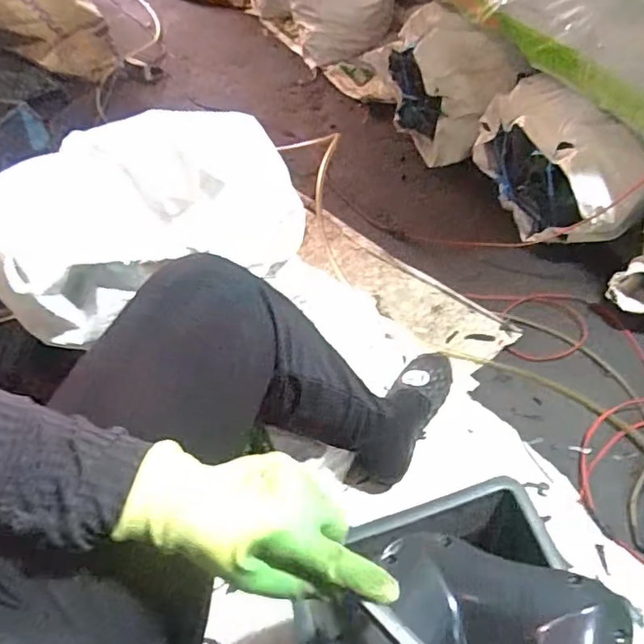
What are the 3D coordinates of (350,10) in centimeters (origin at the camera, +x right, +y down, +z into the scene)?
(9.8, -99.6, 176.2)

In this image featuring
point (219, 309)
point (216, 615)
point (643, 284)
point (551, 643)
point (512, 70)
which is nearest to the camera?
point (551, 643)

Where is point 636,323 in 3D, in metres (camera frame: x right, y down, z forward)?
(0.591, 0.003, 0.975)

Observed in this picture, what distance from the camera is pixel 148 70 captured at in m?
1.883

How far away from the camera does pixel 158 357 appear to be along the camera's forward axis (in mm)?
555

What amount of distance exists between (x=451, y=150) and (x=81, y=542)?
1.205m

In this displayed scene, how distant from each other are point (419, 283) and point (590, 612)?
79.3cm

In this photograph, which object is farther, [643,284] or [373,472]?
[643,284]

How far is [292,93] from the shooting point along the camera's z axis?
1747 millimetres

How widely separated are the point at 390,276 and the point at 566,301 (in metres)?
0.355

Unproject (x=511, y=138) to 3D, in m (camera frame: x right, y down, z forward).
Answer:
(0.395, -0.380, 1.101)

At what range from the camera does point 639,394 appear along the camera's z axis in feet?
2.913

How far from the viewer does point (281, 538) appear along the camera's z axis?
36.1cm

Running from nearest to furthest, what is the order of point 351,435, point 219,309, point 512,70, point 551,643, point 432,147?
point 551,643 < point 219,309 < point 351,435 < point 512,70 < point 432,147

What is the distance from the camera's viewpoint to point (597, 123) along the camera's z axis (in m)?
0.965

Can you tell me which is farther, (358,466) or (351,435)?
(358,466)

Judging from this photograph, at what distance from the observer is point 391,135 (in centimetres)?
154.1

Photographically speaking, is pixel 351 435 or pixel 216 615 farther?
pixel 216 615

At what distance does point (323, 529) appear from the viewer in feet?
1.240

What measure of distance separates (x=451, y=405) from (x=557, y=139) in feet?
1.794

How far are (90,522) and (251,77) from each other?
5.900 ft

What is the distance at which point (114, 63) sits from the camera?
190.2cm

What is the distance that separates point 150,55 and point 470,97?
4.594ft
